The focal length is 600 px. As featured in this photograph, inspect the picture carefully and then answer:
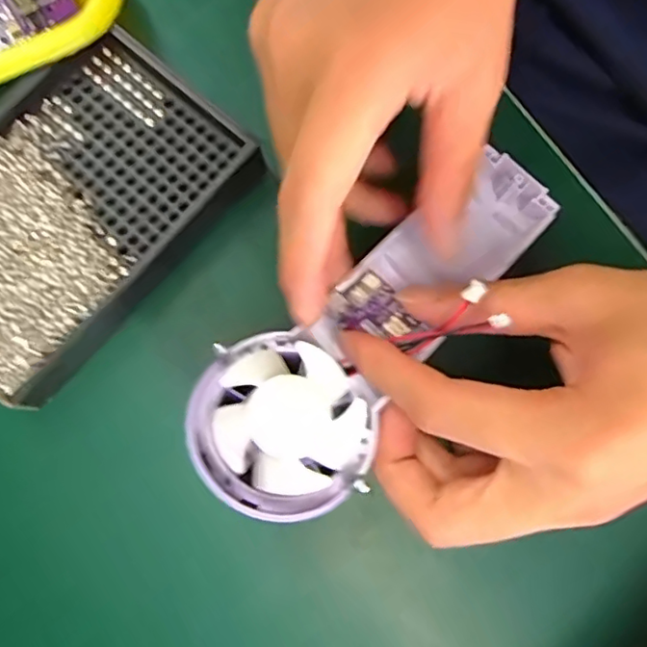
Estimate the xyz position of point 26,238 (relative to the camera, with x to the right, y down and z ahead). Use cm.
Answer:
(-11.6, -3.3, 23.2)

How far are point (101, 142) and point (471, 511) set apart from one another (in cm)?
20.2

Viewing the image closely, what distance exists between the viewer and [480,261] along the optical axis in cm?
23.9

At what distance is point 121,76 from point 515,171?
16.9 centimetres

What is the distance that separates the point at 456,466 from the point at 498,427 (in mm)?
43

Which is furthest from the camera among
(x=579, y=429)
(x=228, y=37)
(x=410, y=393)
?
(x=228, y=37)

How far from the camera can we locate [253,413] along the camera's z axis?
19.1 centimetres

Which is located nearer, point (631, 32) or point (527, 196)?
point (527, 196)

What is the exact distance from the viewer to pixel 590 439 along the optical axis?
6.32 inches

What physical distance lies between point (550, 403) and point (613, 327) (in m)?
0.033

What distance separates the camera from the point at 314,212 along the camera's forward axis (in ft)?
0.578

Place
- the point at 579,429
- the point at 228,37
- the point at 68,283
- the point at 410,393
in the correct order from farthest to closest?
1. the point at 228,37
2. the point at 68,283
3. the point at 410,393
4. the point at 579,429

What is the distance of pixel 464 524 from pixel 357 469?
1.52 inches

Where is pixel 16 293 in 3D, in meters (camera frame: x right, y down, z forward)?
(-0.116, -0.011, 0.225)

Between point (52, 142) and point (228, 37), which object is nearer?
point (52, 142)

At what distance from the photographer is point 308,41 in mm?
167

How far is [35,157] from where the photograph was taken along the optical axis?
0.242 meters

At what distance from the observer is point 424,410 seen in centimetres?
18.4

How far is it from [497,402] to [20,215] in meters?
0.192

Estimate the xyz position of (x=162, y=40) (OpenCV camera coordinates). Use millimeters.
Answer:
(-76, -133, 281)

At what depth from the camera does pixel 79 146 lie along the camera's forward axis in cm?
24.4

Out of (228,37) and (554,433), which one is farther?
(228,37)

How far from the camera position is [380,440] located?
210 millimetres
